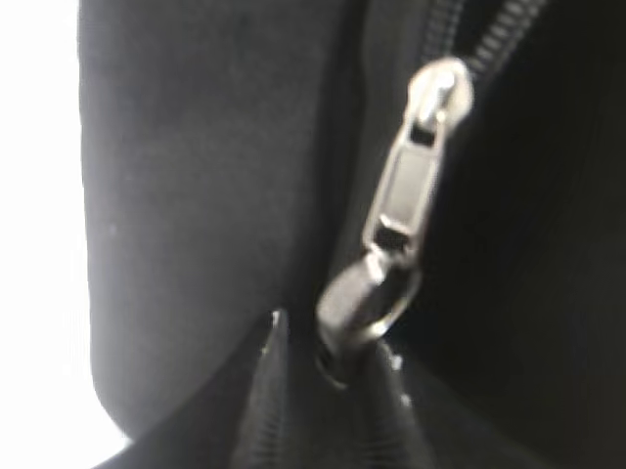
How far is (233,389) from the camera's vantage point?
0.08 meters

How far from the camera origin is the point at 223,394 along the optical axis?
80 millimetres

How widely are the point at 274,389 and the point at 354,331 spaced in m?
0.03

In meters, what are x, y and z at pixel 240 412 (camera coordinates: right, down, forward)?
(-0.012, 0.030, 0.075)

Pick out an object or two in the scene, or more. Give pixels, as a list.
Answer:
- zipper (494, 40)

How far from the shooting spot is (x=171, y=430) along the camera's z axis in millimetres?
70

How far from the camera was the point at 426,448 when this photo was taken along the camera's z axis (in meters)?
0.07

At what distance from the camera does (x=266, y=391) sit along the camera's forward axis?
0.08 meters

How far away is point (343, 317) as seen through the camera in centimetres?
10.4

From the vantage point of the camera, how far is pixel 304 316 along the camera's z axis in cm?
13.0

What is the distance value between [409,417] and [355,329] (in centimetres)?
3.2

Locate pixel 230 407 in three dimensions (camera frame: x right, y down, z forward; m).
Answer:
(-0.014, 0.030, 0.076)

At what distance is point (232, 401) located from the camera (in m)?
0.08
